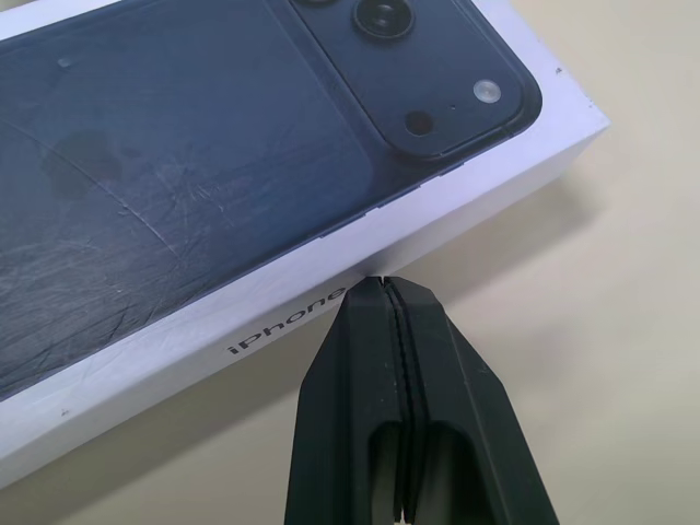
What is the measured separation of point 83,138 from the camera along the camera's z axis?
90mm

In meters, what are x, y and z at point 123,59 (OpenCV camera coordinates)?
(-0.050, -0.046, 0.097)

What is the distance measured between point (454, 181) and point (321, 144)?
30 mm

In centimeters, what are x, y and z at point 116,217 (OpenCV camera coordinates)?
(-4.7, -0.9, 8.8)

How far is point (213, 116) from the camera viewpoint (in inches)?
3.81

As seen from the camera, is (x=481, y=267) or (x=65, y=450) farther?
(x=481, y=267)

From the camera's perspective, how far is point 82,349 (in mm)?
80

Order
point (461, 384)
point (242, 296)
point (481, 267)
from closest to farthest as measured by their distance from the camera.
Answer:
1. point (461, 384)
2. point (242, 296)
3. point (481, 267)

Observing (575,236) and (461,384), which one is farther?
(575,236)

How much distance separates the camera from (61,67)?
0.095m

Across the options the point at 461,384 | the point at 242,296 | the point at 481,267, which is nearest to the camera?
the point at 461,384

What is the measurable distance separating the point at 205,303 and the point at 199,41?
6.3cm

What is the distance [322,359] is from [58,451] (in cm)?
6.4

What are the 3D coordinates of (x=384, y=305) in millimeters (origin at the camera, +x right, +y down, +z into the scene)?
(7, 8, 77)

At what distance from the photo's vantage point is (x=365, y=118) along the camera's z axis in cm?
9.6

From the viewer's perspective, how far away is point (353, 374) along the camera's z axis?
6.3 centimetres

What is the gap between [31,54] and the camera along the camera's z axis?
0.094m

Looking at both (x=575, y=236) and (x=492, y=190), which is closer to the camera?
(x=492, y=190)

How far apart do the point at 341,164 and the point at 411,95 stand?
0.077 feet

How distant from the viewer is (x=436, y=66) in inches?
3.94

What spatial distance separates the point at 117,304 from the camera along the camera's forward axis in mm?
82

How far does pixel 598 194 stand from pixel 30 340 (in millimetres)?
145

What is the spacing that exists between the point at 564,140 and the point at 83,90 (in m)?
0.109
